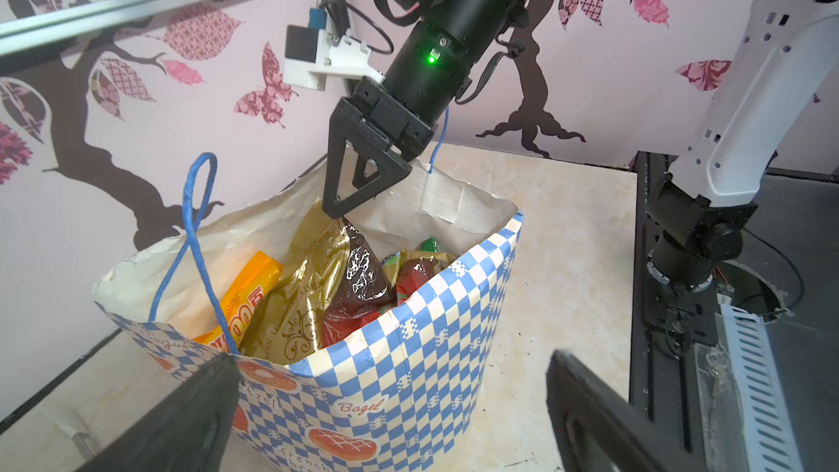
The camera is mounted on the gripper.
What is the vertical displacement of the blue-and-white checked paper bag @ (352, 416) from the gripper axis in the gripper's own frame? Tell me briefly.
12.0 cm down in the wrist view.
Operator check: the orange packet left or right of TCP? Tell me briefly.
Should be left.
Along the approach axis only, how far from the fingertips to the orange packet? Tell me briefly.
20.0 cm ahead.
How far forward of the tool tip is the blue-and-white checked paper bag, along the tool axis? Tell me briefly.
Roughly 5.8 cm.
